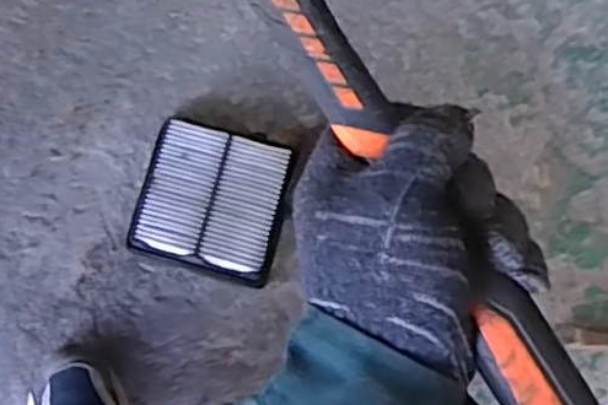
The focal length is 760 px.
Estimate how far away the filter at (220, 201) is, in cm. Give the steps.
Edges: (142, 184), (282, 223)
Physical size ≈ 16.4 cm
Size in pixels = √((282 - 142)² + (223 - 184)²) = 145 px
Distance = focal length · physical size / size in pixels = 760 · 16.4 / 145 = 86.0 cm
